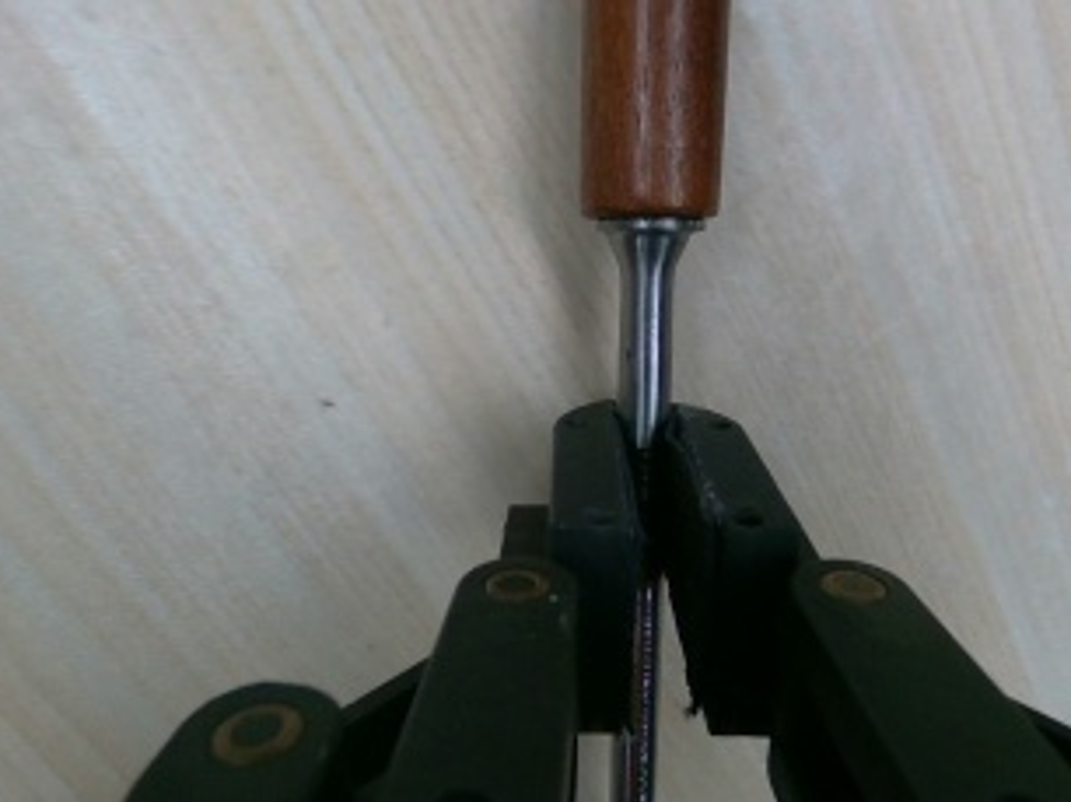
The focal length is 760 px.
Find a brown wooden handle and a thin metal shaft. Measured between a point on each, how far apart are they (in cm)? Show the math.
Brown wooden handle: at (656, 40), depth ≈ 7.5 cm
Thin metal shaft: at (645, 239), depth ≈ 8.2 cm
Difference in the image plane ≈ 1.8 cm
Depth difference = 8.2 − 7.5 = 0.7 cm
Total distance = √(difference in the image plane² + depth difference²) = √(1.8² + 0.7²) = 1.9 cm
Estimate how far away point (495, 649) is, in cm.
6.2
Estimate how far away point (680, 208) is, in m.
0.079
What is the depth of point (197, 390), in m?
0.106
